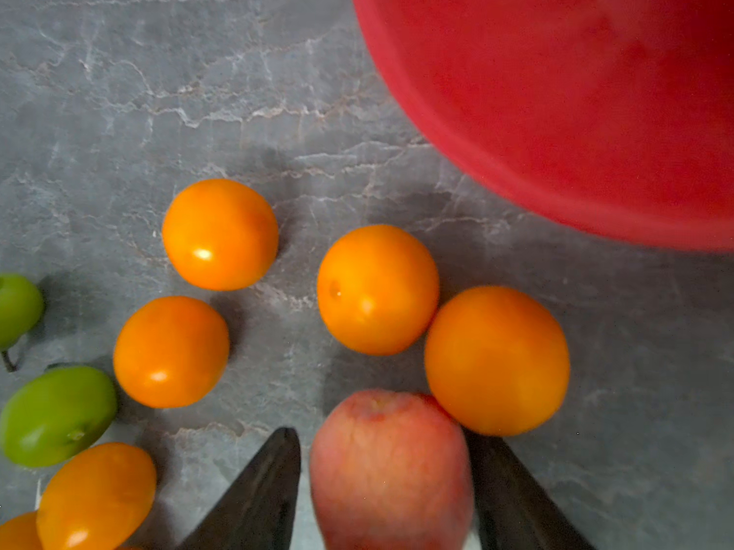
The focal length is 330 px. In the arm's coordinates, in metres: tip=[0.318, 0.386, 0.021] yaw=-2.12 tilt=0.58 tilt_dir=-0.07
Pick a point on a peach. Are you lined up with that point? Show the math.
Peach: pixel (388, 467)
Going straight down, the gripper lands at: (385, 443)
Offset right in the picture ≈ 0.007 m
Offset up in the picture ≈ 0.007 m (as if seen from straight overhead; perspective puts the point's pixel below the landing spot)
Picture right, in the arm's axes = (cos(yaw), sin(yaw)) = (cos(-2.12), sin(-2.12)) = (-0.522, -0.853)
Picture up, in the arm's axes = (-sin(yaw), cos(yaw)) = (0.853, -0.522)
Move = offset right × picture right + offset up × picture up = 0.007 × (-0.522, -0.853) + 0.007 × (0.853, -0.522) = (0.002, -0.010) m
Goal = tip + move = (0.318, 0.386) + (0.002, -0.010) = (0.320, 0.376) m
Distance to move = √(0.002² + (-0.010)²) = 0.010 m
Lined up (within 0.02 m)? 0.010 < 0.02, so yes
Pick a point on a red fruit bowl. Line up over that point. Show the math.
Red fruit bowl: pixel (681, 74)
Going straight down, the gripper lands at: (385, 443)
Offset right in the picture ≈ 0.073 m
Offset up in the picture ≈ 0.092 m
Picture right, in the arm's axes = (cos(yaw), sin(yaw)) = (cos(-2.12), sin(-2.12)) = (-0.522, -0.853)
Picture up, in the arm's axes = (-sin(yaw), cos(yaw)) = (0.853, -0.522)
Move = offset right × picture right + offset up × picture up = 0.073 × (-0.522, -0.853) + 0.092 × (0.853, -0.522) = (0.040, -0.110) m
Goal = tip + move = (0.318, 0.386) + (0.040, -0.110) = (0.358, 0.276) m
Distance to move = √(0.040² + (-0.110)²) = 0.117 m
Lined up before the move (within 0.02 m)? 0.117 ≥ 0.02, so no
